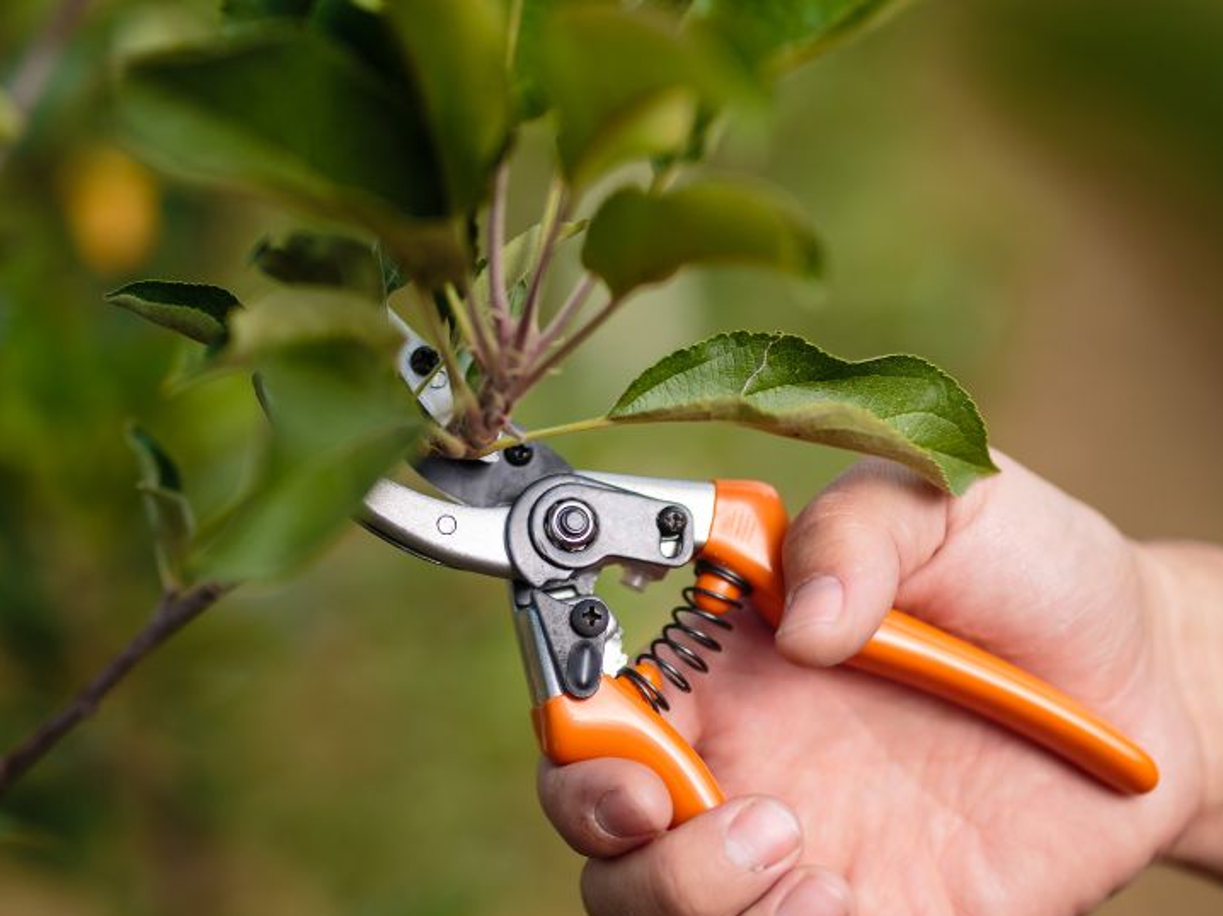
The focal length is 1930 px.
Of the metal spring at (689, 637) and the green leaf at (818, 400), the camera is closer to the green leaf.
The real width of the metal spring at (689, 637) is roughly 0.013 m.
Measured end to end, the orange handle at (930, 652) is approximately 0.115 m.
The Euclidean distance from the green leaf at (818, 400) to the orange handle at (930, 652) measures 0.102 m.
